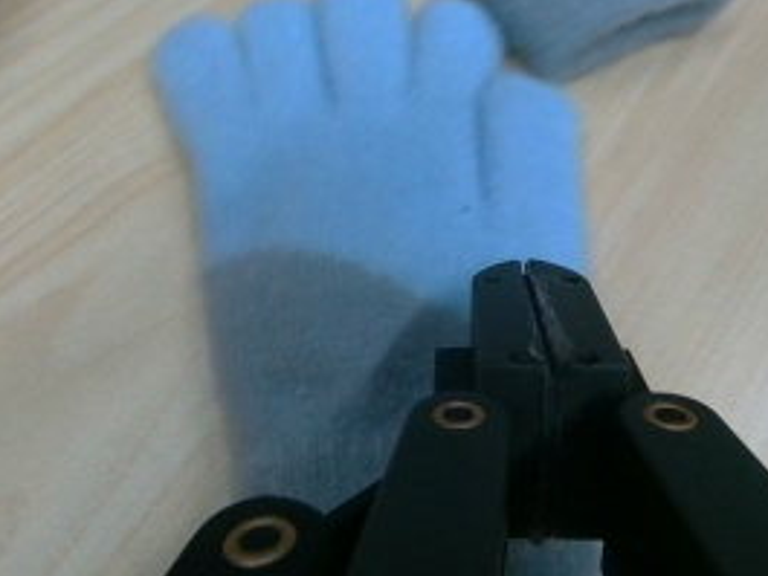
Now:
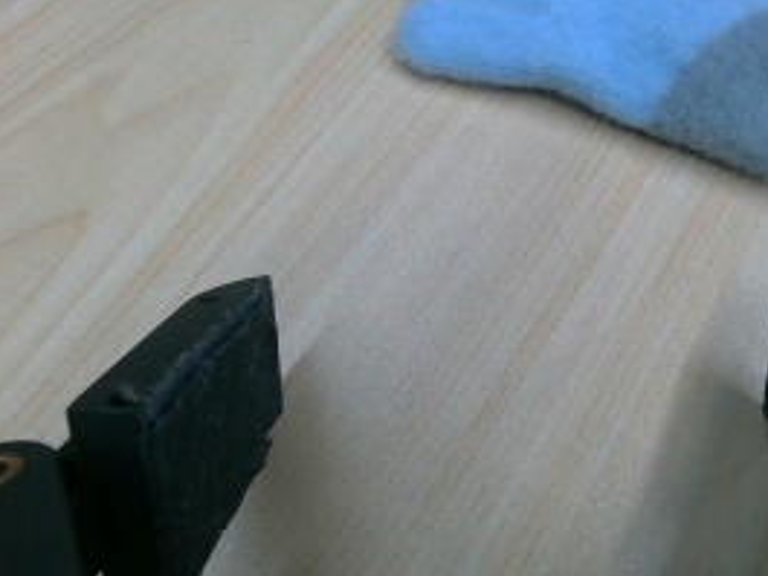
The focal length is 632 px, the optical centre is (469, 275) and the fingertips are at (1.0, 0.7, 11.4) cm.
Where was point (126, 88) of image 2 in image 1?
[87, 308]
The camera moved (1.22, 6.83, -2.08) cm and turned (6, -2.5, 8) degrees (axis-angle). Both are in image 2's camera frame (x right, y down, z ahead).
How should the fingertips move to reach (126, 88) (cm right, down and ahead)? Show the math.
Match in image 1: (87, 308)
Lens distortion: small
Corrected for the turn = (87, 308) rotated by (-6, 2.5, -8) degrees = (131, 424)
Disparity in y = 424 - 88 = 336 px
Pixels from centre = 424 - 275 = 149 px
Depth = (focal length * move down - pixels from centre * move ahead) / disparity = (632 * 6.83 - 149 * (-2.08)) / 336 = (4316.56 - (-309.92)) / 336 = 4626.48 / 336 = 13.8 cm
Right of the camera = (x - centre x) * depth / focal length = (126 - 469) * 13.8 / 632 = -7.5 cm
Down from the camera = (y - centre y) * depth / focal length = (88 - 275) * 13.8 / 632 = -4.1 cm
From the fingertips = (right, down, depth) - fingertips = (-7.5, -4.1, 13.8) - (1.0, 0.7, 11.4) = (-8.5, -4.8, 2.4) cm
Between the fingers? no
